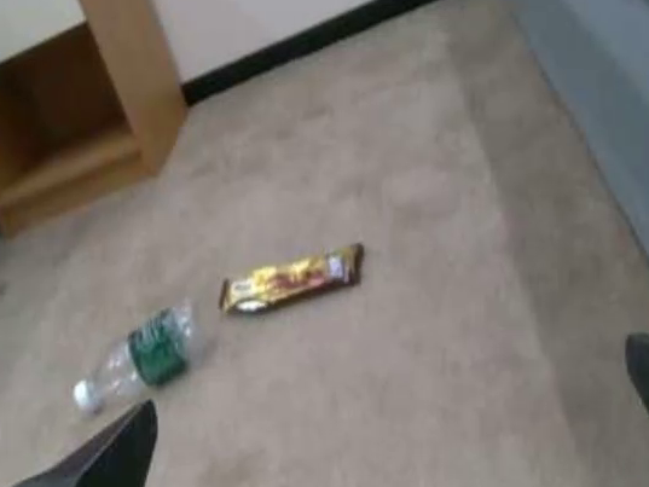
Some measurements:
what is distance of the spot at pixel (x=247, y=172) to the camera
I need it in mm. Leave out the unit. 1149
How far would I have to move to get from the spot at pixel (x=168, y=92) to the spot at pixel (x=185, y=313) in a straight line? I need it in mm. Leave out the unit. 786
What depth would a depth sensor at the camera report for the spot at pixel (x=606, y=463)? I need it in mm. Leave out the unit. 469
Roughly how far is the spot at pixel (x=450, y=71) from the spot at pixel (x=606, y=463) in the actual scene? I need it in mm. Leave out the unit. 759
Estimate, in the real 3D scene, the distance from the spot at pixel (x=116, y=314) to the spot at pixel (x=247, y=172). I need it in mm. Leave out the unit. 328
is the camera less than 430 mm away from the spot at pixel (x=185, y=313) Nope.
For this image, determine the depth of the spot at pixel (x=450, y=71). I need it in mm. Leave out the unit. 1127
Estimate the distance from the camera to the spot at pixel (x=116, y=314). I need it in mm. Leave out the unit. 948
